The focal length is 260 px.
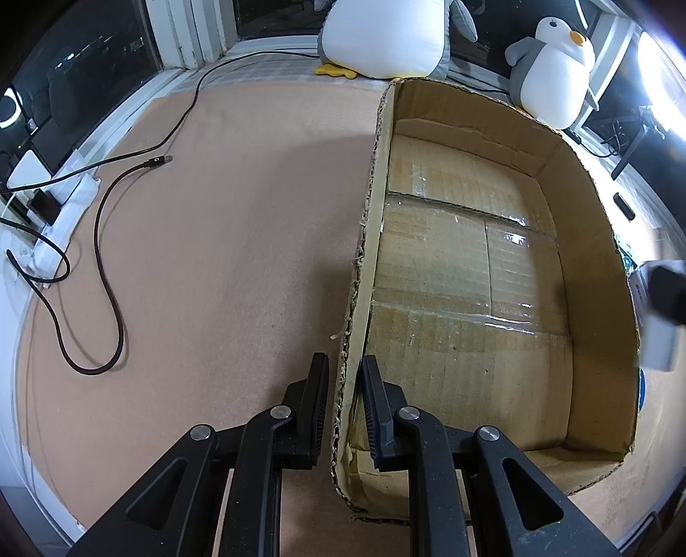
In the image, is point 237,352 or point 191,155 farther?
point 191,155

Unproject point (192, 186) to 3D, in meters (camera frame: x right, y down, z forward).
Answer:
(-0.126, -0.087, 0.180)

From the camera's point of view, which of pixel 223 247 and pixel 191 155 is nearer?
pixel 223 247

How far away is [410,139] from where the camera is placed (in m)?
0.199

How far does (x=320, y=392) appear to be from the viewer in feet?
0.290

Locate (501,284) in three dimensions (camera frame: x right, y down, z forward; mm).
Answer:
(104, -5, 153)

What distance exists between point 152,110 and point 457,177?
0.414m

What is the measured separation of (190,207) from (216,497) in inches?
7.55

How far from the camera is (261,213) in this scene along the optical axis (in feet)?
0.560

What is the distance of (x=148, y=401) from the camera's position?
12.0 centimetres

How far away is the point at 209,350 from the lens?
0.136m

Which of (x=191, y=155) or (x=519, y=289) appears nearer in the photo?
(x=519, y=289)

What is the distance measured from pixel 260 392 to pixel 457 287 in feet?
0.424

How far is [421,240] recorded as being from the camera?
0.531 feet

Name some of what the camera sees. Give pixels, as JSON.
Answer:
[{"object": "charger", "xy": [658, 338]}, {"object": "open cardboard box", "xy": [591, 239]}]

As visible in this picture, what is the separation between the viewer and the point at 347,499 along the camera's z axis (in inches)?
2.50

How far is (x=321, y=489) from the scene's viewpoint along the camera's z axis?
111mm

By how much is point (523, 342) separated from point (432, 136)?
18.4 centimetres
